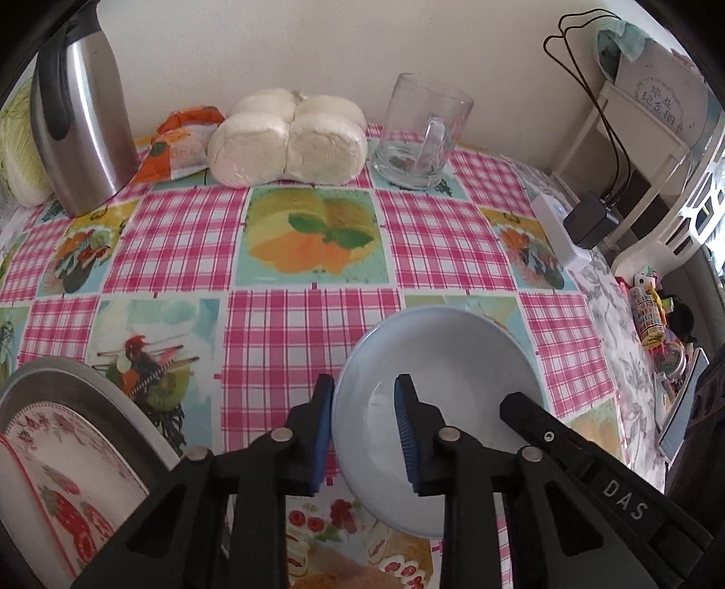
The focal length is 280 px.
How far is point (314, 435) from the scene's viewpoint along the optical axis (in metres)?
0.080

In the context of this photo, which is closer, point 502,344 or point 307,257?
point 502,344

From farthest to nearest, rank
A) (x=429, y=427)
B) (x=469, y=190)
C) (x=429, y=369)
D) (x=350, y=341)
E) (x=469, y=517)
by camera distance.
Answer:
(x=469, y=190) → (x=350, y=341) → (x=429, y=369) → (x=429, y=427) → (x=469, y=517)

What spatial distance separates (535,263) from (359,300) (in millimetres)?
212

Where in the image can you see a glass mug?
(422, 136)

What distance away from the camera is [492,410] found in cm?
14.8

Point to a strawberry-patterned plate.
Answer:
(59,453)

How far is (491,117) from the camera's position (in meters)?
0.375

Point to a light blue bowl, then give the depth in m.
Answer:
(435, 376), 0.157 m

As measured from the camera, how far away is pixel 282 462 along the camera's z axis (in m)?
0.069

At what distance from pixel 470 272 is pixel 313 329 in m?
0.145

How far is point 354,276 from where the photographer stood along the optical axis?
0.205 meters

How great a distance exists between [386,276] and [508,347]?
0.106 m

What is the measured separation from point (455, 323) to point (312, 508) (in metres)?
0.133

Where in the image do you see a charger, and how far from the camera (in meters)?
[591,221], 0.231 meters

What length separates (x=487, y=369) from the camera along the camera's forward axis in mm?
150

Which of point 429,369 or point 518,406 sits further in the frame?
point 429,369

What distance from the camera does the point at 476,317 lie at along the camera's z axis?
142 mm

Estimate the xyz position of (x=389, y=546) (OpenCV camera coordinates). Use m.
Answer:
(0.017, 0.140, 0.121)

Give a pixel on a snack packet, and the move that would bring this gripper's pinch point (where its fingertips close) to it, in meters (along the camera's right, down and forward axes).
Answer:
(181,141), offset (-0.184, -0.210, 0.070)

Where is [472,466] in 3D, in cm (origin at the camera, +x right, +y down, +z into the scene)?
(3.0, 4.2, 6.2)

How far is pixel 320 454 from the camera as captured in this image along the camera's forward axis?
0.254 ft

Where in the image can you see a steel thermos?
(82, 113)
